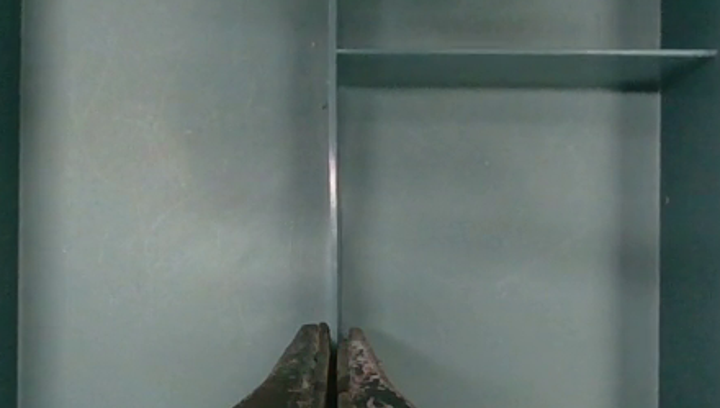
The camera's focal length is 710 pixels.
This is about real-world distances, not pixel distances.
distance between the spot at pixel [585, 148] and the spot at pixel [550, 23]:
3 cm
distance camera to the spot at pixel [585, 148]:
16 cm
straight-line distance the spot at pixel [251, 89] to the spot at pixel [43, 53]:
5 cm
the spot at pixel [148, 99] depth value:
16 cm
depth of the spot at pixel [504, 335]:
16 cm
